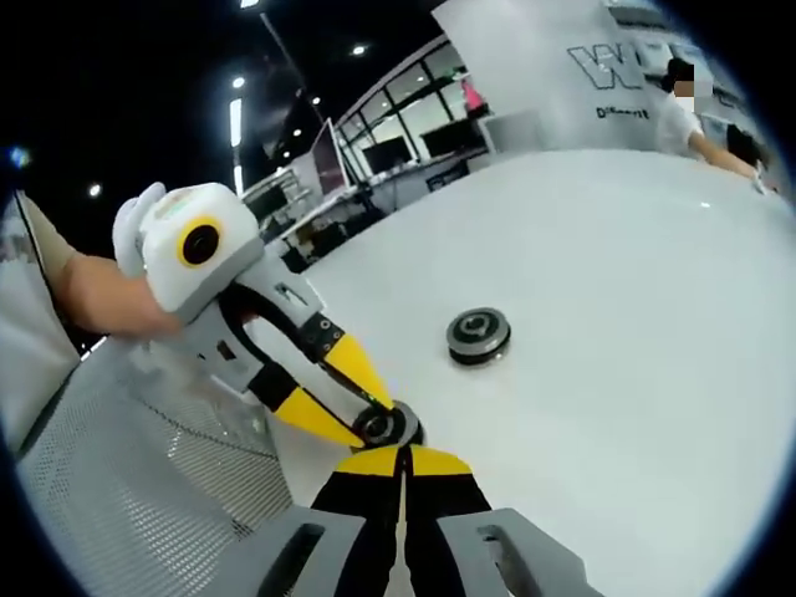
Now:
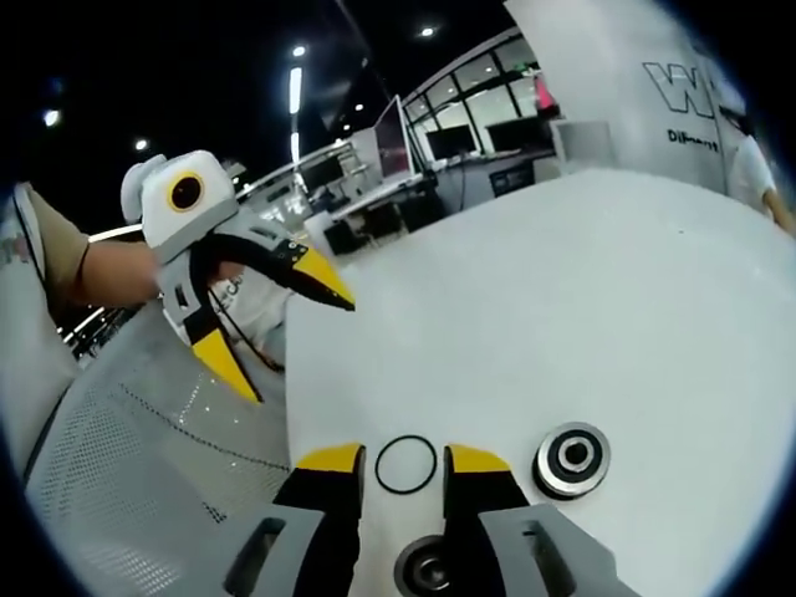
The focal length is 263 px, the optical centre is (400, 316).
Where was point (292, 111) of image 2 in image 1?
[234, 143]
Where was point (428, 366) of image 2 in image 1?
[368, 316]
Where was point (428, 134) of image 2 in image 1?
[365, 151]
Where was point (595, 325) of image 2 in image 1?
[497, 259]
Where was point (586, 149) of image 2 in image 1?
[516, 140]
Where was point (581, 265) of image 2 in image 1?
[489, 226]
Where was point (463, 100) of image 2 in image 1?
[397, 112]
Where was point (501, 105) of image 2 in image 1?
[434, 112]
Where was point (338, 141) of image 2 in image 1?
[280, 169]
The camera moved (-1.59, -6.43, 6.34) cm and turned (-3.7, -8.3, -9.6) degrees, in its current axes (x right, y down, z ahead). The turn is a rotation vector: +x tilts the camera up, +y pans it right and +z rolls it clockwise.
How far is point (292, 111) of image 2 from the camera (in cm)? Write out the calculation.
Same point in image 1: (234, 143)
Lens distortion: too large to triangulate
Depth by eye ~ 243.9 cm
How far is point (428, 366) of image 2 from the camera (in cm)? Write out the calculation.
Same point in image 1: (368, 316)
Lens distortion: small
Corrected for the turn = (368, 316) rotated by (3.7, 8.3, 9.6) degrees = (408, 297)
Parallax in y = 297 - 366 = -69 px
Pixels from centre = 297 - 316 = -19 px
Depth = (focal length * move down - pixels from centre * move ahead) / parallax = (263 * (-6.43) - (-19) * 6.34) / (-69) = (-1691.09 - (-120.46)) / (-69) = -1570.63 / (-69) = 22.8 cm
